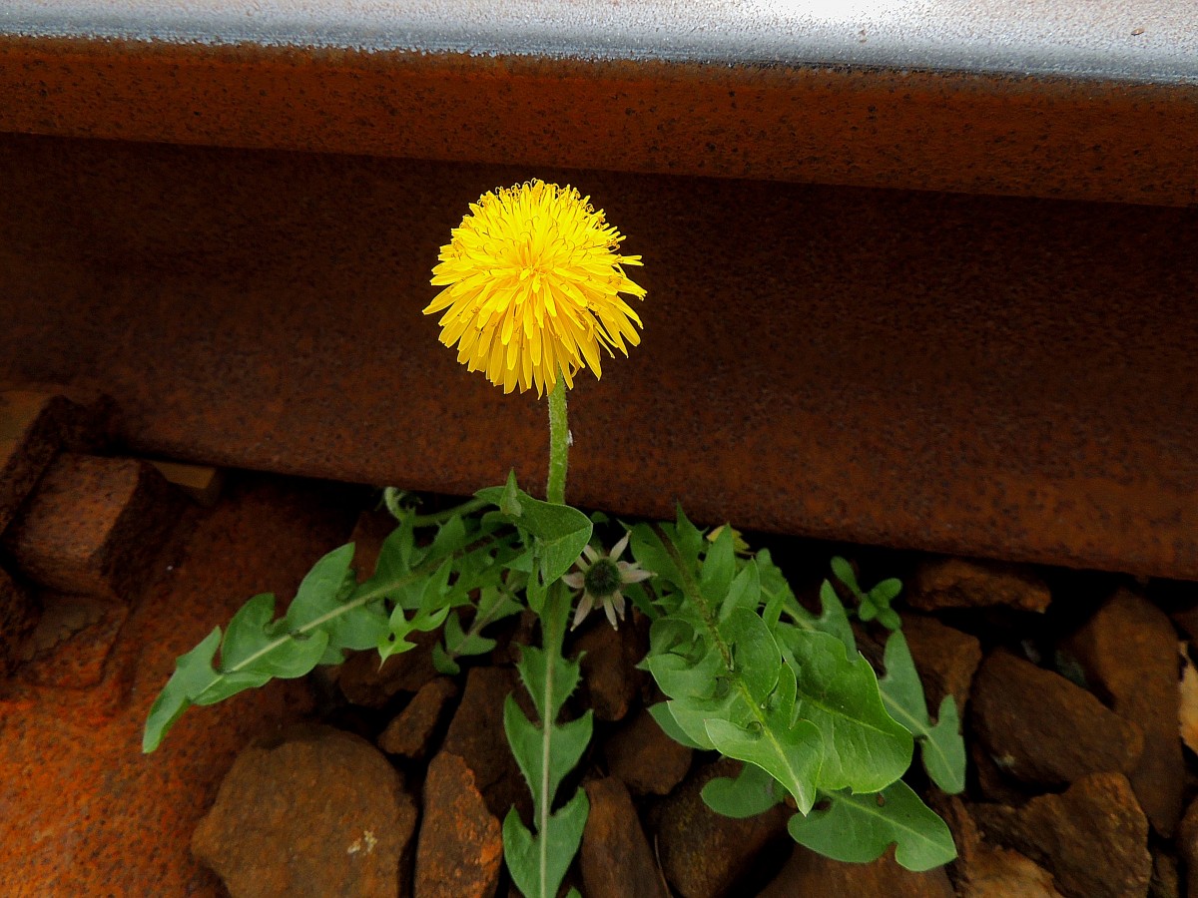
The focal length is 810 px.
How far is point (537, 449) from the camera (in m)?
0.20
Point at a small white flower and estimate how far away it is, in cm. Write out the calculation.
Pixel: (604, 582)
Opposite edges: (571, 629), (630, 534)
Span in pixels = sqrt((630 - 571)^2 + (629 - 534)^2) = 112 px
Actual span ≈ 2.6 cm
Distance = focal length * actual span / span in pixels = 810 * 2.6 / 112 = 18.8 cm
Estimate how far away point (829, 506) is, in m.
0.19
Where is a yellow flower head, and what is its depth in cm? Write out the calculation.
Pixel: (534, 286)
Opposite edges: (529, 181), (541, 391)
Span in pixels = sqrt((541 - 529)^2 + (391 - 181)^2) = 210 px
Actual span ≈ 3.5 cm
Distance = focal length * actual span / span in pixels = 810 * 3.5 / 210 = 13.5 cm
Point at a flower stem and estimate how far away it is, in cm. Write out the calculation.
Pixel: (557, 443)
Opposite edges: (556, 503), (558, 375)
Span in pixels = sqrt((558 - 556)^2 + (503 - 375)^2) = 128 px
Actual span ≈ 2.6 cm
Distance = focal length * actual span / span in pixels = 810 * 2.6 / 128 = 16.5 cm
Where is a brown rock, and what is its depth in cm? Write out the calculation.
Pixel: (1140, 692)
Opposite edges: (1116, 594), (1172, 833)
Span in pixels = sqrt((1172 - 1116)^2 + (833 - 594)^2) = 245 px
Actual span ≈ 5.5 cm
Distance = focal length * actual span / span in pixels = 810 * 5.5 / 245 = 18.2 cm
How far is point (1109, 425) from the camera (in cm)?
19.2
